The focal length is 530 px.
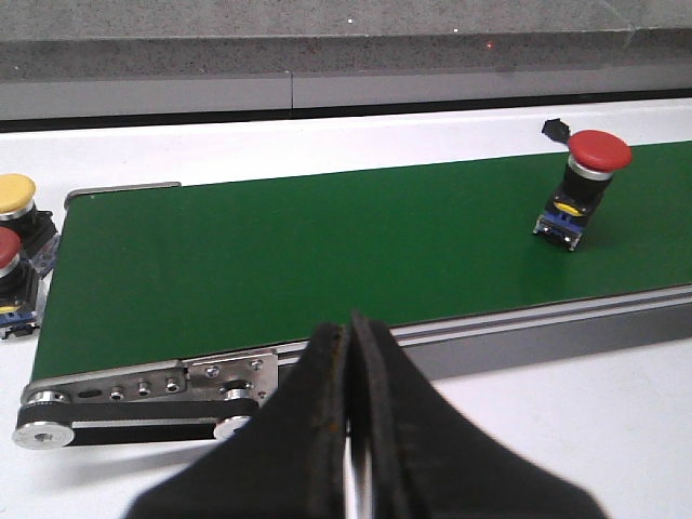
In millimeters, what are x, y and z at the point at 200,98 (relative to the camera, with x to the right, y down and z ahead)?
(-154, -146, 563)

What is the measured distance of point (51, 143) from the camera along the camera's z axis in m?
0.531

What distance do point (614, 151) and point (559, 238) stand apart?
6.9 centimetres

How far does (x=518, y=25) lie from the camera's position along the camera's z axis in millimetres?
586

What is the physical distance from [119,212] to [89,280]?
0.204 feet

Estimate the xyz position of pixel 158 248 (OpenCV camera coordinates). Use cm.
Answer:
(-12.4, 0.7, 35.2)

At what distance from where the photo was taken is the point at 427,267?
1.168 ft

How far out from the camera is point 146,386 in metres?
0.291

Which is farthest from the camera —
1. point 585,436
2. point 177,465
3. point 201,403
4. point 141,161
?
point 141,161

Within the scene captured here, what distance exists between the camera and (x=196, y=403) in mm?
297

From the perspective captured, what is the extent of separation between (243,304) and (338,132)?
1.003 ft

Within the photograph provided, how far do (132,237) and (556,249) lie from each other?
0.291m

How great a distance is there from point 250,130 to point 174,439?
0.354m

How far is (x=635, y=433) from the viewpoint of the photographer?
1.173 feet

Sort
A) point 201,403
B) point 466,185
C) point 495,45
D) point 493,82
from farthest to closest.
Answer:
point 493,82
point 495,45
point 466,185
point 201,403

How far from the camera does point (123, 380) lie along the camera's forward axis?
28.7 centimetres

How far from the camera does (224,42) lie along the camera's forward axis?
516 millimetres

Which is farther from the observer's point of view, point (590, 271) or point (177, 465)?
point (590, 271)

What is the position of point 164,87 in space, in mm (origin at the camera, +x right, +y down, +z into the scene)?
(-184, -152, 543)

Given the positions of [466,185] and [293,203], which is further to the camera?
[466,185]

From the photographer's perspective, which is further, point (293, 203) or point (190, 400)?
point (293, 203)

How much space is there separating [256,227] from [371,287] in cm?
9.4

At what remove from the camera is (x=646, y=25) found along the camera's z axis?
60.9cm
